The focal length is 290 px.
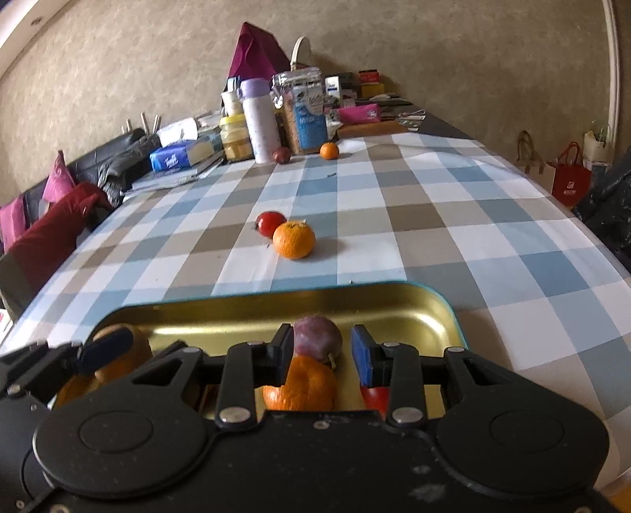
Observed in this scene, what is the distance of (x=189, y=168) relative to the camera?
65.6 cm

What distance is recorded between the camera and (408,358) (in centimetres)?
8.3

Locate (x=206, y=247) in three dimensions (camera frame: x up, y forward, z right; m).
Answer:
(0.015, 0.358, -0.149)

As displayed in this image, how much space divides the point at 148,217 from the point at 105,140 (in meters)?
1.930

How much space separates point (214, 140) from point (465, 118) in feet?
4.872

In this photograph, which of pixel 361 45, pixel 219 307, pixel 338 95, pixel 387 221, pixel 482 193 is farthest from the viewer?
pixel 361 45

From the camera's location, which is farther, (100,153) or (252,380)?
(100,153)

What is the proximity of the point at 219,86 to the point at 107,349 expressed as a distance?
5.883 feet

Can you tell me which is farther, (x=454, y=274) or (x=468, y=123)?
(x=468, y=123)

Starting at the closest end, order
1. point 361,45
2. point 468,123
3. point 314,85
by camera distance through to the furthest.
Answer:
point 314,85
point 361,45
point 468,123

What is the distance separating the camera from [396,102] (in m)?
1.119

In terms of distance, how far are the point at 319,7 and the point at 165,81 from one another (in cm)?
104.7

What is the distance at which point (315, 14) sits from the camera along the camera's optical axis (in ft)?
3.969

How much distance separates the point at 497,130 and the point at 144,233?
1934mm

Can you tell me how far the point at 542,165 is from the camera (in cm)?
152.3

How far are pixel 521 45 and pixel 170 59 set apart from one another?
7.223 ft

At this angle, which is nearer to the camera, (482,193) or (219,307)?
(219,307)

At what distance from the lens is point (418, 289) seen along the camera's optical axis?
199 mm

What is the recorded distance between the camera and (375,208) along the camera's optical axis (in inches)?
14.60

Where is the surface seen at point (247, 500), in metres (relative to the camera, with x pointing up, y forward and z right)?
(-0.038, 0.034, -0.012)

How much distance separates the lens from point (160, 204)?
53.8cm

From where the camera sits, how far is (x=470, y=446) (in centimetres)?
4.3

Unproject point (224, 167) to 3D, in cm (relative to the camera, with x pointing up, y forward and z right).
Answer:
(21.8, 65.4, -23.5)
